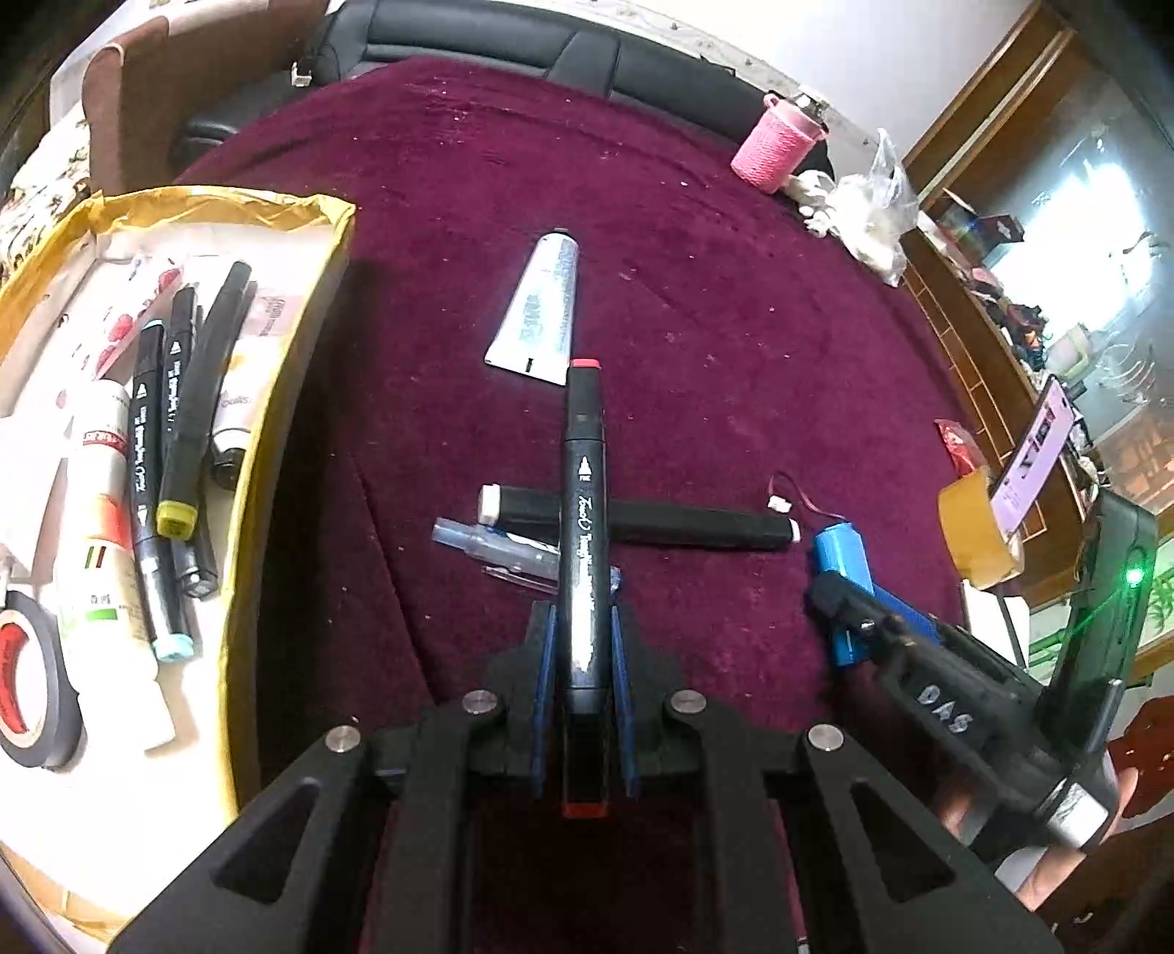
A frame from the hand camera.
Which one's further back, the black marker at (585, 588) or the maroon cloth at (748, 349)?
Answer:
The maroon cloth
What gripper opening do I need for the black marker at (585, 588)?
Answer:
0.013 meters
